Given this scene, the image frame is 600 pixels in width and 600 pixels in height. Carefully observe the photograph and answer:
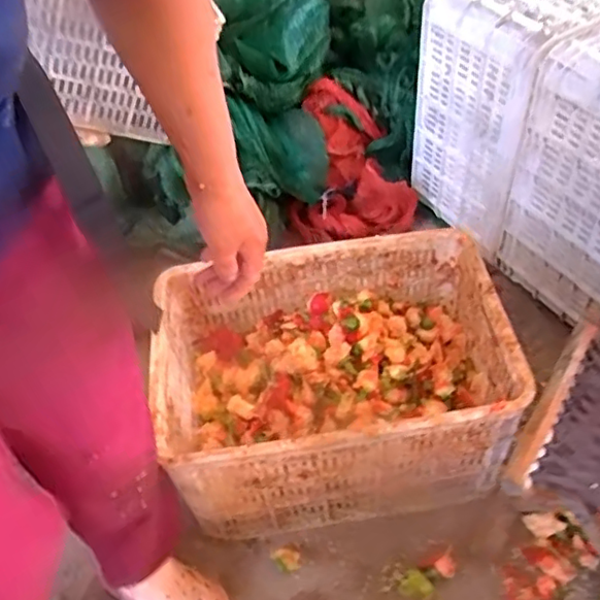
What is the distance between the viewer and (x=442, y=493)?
1.044m

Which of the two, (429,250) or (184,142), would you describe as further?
(429,250)

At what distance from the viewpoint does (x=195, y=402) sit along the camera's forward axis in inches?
43.30

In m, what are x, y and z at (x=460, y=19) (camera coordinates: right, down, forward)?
(0.298, -0.520, 1.149)

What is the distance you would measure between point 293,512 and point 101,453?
18.49 inches

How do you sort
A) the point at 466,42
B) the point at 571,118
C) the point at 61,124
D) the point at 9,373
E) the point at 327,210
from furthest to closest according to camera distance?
1. the point at 327,210
2. the point at 466,42
3. the point at 571,118
4. the point at 9,373
5. the point at 61,124

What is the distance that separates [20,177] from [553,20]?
1039 millimetres

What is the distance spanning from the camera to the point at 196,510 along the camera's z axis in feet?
3.112

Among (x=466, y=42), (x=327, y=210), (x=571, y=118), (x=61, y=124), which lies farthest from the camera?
(x=327, y=210)

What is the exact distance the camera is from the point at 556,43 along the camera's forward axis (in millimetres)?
1026

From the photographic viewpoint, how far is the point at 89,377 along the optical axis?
1.920 ft

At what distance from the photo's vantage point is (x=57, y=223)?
518 mm

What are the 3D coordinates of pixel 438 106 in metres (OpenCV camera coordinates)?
(0.295, -0.410, 1.316)

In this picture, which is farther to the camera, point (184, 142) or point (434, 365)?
point (434, 365)

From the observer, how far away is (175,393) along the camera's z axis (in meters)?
1.000

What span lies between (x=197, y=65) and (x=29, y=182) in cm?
15.4

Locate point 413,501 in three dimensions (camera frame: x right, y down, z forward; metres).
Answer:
(0.194, 0.342, 1.042)

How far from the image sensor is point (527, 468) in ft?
2.594

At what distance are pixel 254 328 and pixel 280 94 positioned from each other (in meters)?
0.708

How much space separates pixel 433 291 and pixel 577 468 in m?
0.453

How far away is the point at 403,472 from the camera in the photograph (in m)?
0.963

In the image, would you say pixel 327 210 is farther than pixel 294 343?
Yes

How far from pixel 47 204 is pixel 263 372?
2.128 ft
